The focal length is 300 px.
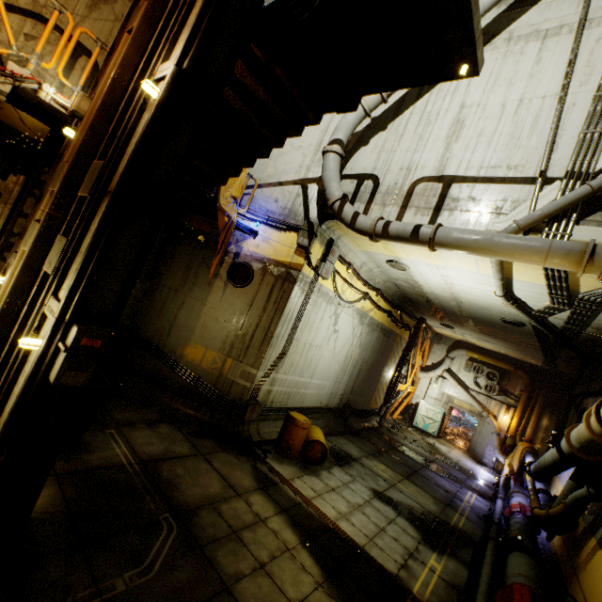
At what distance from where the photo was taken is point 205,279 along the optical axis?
9.37m

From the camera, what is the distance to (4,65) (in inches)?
240

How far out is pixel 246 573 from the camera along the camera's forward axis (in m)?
4.70

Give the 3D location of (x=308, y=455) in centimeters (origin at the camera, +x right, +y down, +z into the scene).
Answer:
(25, 476, 925)

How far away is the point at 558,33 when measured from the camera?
6.86 meters

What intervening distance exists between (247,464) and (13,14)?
11.0 m

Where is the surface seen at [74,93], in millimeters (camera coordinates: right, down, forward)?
(-4195, -3846, 5582)

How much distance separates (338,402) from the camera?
13.7 m

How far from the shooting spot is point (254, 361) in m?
9.12

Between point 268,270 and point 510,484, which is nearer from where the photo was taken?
point 268,270

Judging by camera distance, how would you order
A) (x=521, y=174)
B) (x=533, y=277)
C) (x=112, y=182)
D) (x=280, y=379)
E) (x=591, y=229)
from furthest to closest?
1. (x=280, y=379)
2. (x=533, y=277)
3. (x=521, y=174)
4. (x=591, y=229)
5. (x=112, y=182)

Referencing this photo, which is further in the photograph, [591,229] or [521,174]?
[521,174]

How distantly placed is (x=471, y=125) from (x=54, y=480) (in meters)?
11.2

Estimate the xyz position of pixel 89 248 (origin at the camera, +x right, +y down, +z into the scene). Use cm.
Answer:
(-223, -55, 318)

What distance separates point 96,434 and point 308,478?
17.7 ft

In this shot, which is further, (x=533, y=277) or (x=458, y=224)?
(x=533, y=277)

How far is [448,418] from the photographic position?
23000 mm

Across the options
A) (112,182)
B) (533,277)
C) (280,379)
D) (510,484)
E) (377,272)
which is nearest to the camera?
(112,182)

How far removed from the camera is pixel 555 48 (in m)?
6.79

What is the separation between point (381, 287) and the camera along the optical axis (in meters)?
13.7

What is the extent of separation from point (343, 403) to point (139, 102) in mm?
13325

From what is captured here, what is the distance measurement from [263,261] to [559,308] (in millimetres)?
8477

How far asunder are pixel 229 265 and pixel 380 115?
21.3 ft
